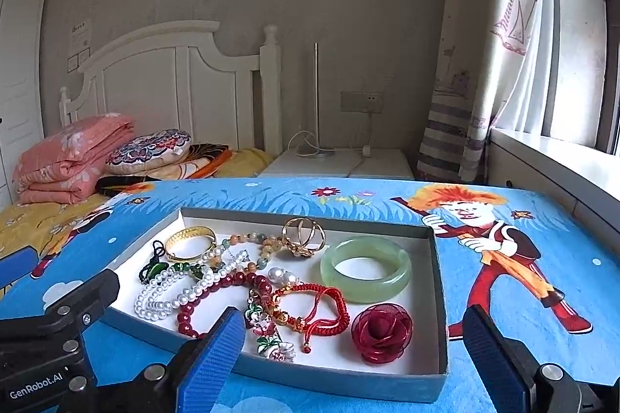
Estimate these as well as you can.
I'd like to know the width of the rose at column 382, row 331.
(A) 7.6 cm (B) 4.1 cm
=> (B) 4.1 cm
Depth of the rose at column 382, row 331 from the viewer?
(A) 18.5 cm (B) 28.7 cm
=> (A) 18.5 cm
